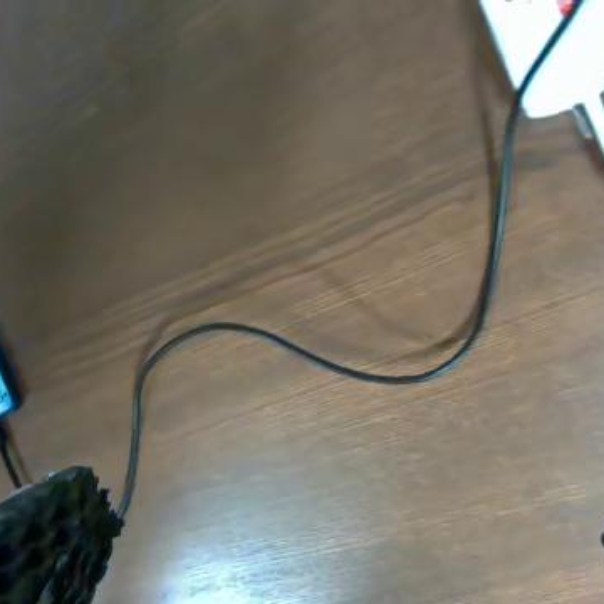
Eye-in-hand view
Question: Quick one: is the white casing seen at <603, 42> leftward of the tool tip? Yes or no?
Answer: no

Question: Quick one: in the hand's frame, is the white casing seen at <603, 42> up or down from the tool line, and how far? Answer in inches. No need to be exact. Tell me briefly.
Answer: Should be 3 inches up.

